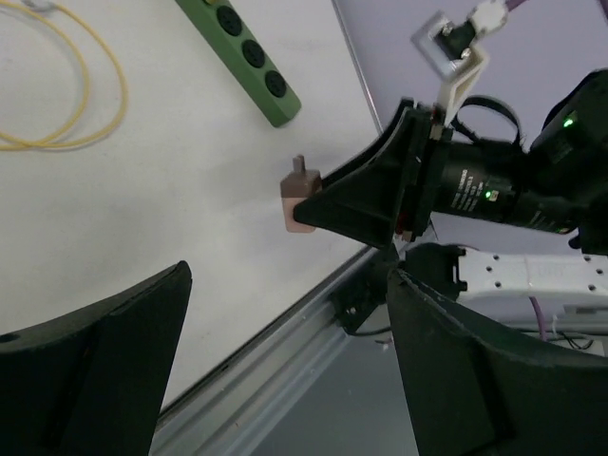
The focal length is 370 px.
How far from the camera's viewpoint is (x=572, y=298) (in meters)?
0.45

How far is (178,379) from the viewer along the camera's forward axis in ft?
1.15

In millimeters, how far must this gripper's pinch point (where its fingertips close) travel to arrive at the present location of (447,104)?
175

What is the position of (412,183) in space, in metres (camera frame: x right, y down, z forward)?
(0.076, -0.032, 0.257)

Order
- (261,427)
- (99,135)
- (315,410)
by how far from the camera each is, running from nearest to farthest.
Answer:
1. (99,135)
2. (261,427)
3. (315,410)

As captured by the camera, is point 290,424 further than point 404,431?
No

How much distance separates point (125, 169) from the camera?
349 millimetres

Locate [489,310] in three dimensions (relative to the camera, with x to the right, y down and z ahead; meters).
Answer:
(0.406, 0.173, 0.802)

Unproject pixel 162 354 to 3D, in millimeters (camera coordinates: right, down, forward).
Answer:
(-45, 40, 120)

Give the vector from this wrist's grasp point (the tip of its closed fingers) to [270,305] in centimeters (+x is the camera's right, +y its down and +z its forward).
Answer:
(-3.3, 7.3, 30.1)

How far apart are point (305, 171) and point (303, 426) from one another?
319 mm

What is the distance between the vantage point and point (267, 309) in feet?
1.47

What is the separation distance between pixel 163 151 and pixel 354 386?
0.41 meters

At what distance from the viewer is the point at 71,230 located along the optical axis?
0.31 metres

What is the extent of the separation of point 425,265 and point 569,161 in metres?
0.30

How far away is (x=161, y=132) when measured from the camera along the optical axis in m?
0.38

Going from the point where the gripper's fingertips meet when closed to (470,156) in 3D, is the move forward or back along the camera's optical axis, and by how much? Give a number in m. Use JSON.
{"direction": "forward", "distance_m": 0.110}

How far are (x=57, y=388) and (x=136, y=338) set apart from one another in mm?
32

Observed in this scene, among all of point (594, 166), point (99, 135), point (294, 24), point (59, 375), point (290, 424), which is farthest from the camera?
point (294, 24)

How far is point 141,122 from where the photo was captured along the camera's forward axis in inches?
14.52

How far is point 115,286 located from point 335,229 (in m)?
0.20

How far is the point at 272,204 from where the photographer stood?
48.2 cm

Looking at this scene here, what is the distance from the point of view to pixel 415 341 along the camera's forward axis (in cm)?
11.1

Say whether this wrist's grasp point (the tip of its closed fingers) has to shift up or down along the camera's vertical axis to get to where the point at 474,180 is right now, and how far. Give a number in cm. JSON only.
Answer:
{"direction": "up", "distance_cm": 5.3}

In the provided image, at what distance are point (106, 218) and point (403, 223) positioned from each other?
25.6 centimetres

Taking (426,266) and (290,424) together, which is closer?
(290,424)

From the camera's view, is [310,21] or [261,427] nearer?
[261,427]
